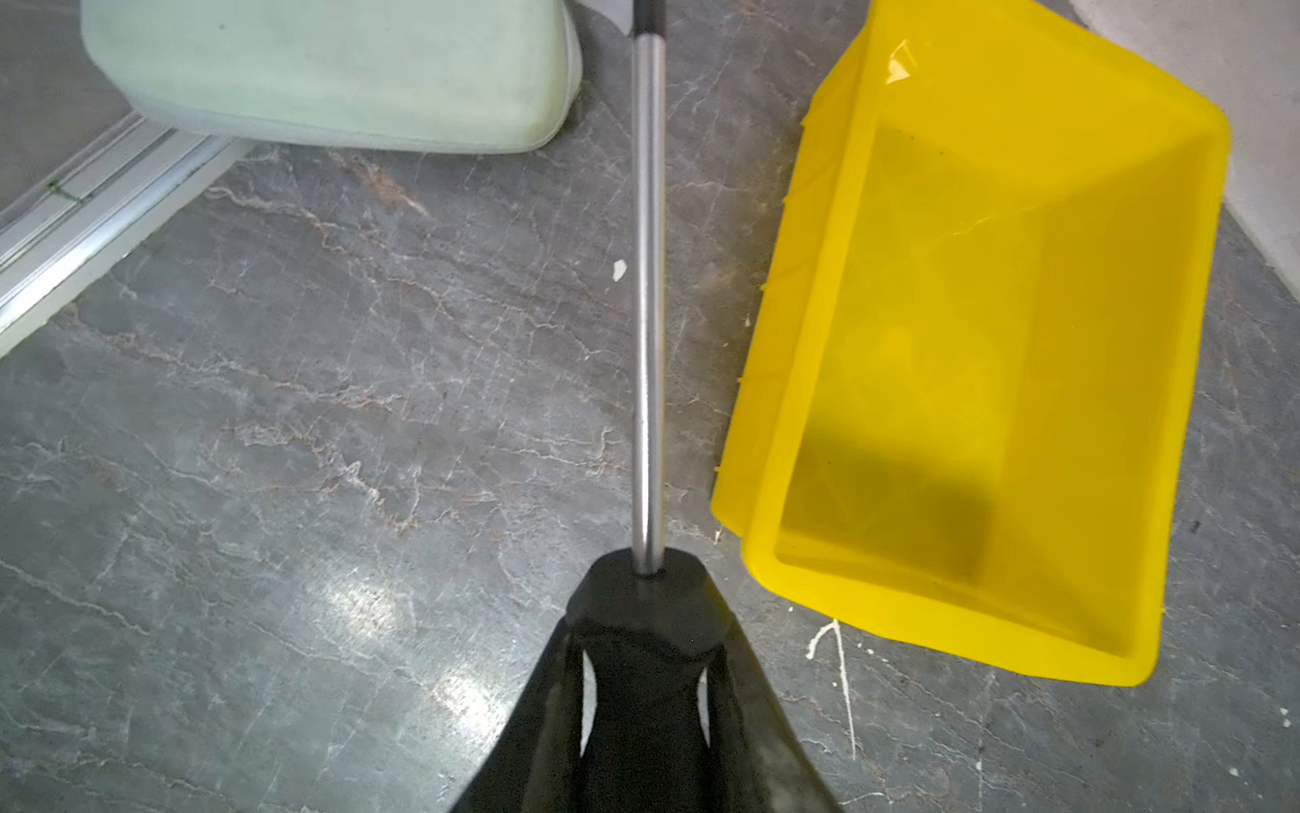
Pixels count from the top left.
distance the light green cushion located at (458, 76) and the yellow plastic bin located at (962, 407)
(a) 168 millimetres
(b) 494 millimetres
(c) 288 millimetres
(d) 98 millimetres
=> c
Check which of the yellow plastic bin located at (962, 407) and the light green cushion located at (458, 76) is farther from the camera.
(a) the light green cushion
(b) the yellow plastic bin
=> b
